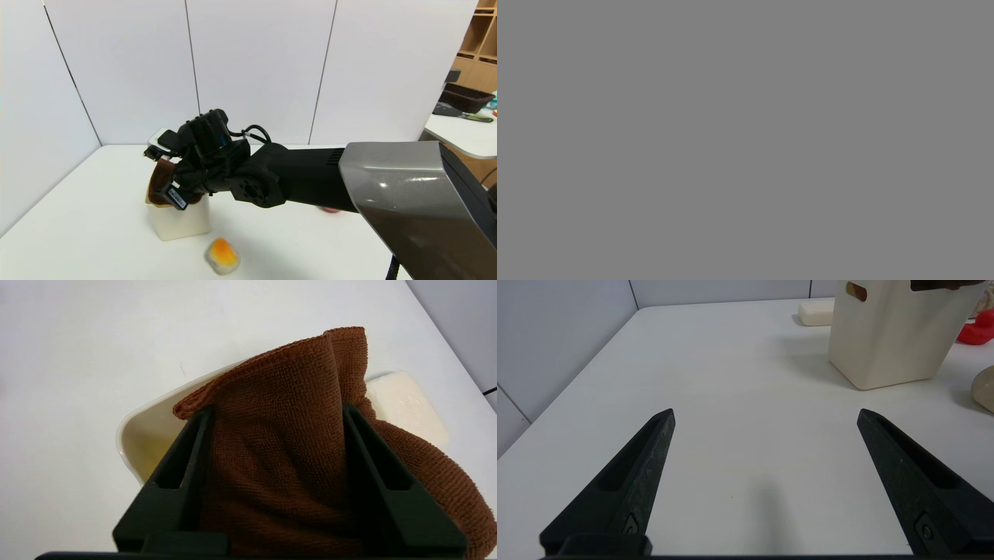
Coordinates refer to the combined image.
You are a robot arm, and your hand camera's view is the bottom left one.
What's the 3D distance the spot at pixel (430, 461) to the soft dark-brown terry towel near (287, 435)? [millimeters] 54 mm
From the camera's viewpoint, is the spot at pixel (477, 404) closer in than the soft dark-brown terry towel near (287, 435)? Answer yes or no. no
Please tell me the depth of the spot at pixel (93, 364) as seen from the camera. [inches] 9.3 in
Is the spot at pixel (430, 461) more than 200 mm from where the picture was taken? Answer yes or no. no
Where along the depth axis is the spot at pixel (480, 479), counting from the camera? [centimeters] 26.6 cm
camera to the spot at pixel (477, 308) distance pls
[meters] 0.299 m
